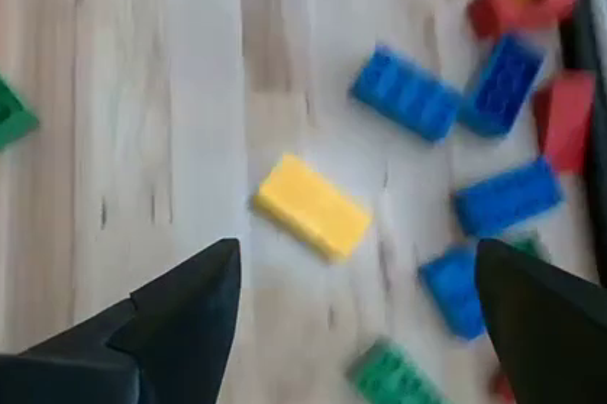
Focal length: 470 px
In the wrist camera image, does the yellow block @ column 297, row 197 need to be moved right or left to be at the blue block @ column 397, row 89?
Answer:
right
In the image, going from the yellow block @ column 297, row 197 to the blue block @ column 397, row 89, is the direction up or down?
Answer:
up
